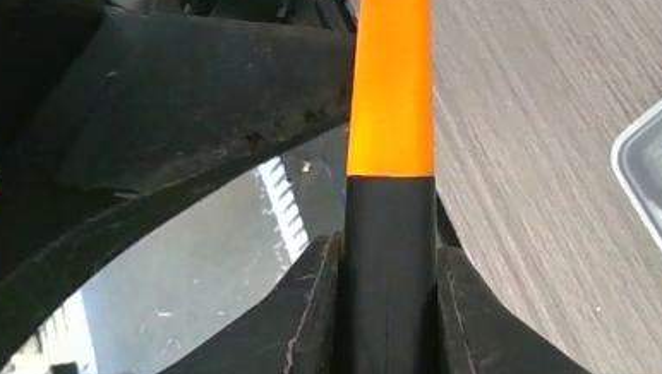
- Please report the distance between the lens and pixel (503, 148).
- 15.5in
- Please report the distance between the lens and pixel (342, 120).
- 6.4in
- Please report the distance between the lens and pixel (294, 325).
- 3.9in
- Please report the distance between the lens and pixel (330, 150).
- 19.5in
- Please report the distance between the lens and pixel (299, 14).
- 20.7in
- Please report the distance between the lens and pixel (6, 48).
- 6.2in
